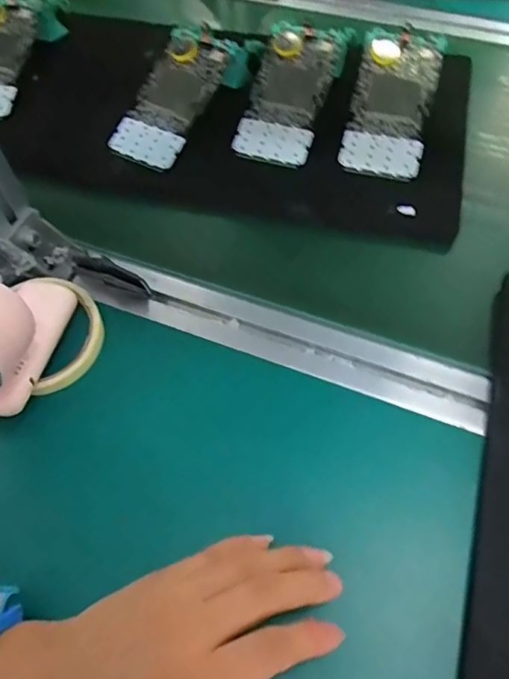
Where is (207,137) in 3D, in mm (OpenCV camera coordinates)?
(-42, -180, 458)

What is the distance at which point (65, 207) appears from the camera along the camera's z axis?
0.40 m

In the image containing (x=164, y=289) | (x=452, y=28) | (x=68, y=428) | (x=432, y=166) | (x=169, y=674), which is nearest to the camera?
(x=169, y=674)

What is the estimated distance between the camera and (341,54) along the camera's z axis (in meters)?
0.48

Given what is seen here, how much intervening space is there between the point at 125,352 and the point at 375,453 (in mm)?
196

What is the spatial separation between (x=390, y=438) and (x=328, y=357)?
3.02 inches

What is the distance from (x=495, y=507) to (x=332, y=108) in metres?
0.35

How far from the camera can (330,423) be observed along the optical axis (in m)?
0.39

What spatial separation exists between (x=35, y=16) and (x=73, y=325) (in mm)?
348

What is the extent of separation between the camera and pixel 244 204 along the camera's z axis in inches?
17.84

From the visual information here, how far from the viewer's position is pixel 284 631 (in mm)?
229

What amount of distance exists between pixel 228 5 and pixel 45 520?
626 mm

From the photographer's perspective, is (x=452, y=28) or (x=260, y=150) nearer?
(x=260, y=150)

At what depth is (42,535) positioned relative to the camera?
33.2 cm

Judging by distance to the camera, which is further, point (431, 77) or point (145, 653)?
point (431, 77)

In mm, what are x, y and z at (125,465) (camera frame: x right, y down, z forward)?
(-91, 89, 360)

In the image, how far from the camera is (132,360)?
14.35 inches

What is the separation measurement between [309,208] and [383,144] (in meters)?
0.09

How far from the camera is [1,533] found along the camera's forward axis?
0.32 m

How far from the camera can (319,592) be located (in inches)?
9.87

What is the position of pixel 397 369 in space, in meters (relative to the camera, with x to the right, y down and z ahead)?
(0.100, 0.021, 0.361)

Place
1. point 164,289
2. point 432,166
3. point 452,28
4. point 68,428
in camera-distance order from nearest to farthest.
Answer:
point 68,428 → point 164,289 → point 432,166 → point 452,28

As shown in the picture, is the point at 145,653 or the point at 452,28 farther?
the point at 452,28
